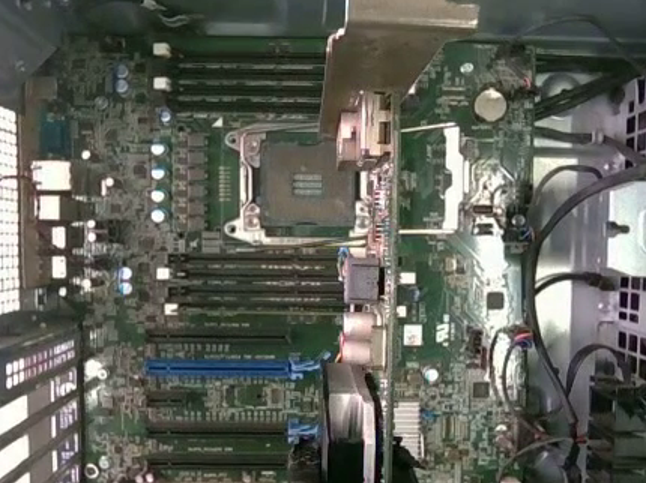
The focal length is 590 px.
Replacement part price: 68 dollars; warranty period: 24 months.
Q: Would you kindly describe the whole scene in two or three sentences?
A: A green circuit board is mounted inside a metal computer case, with a square processor area in its upper middle and rows of dark slots above and below it. A bright blue slot stands out among the darker ones at the lower left, and black cables run down the right side. Part of a metal and circuit-board assembly, seen edge-on, hangs over the middle of the view.
Q: Please verify whether the lens is less than 74cm from the CPU socket @ column 296, row 188. Reply YES or NO.
A: YES
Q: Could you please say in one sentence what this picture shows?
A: The picture shows the inside of an open computer case, with a green motherboard full of slots and components.
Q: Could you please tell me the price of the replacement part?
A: The replacement part costs 68 dollars.
Q: Identify the one closer to the camera: the point at column 553, row 402 or the point at column 50, row 429. Tell me briefly.
A: The point at column 50, row 429, it seems.
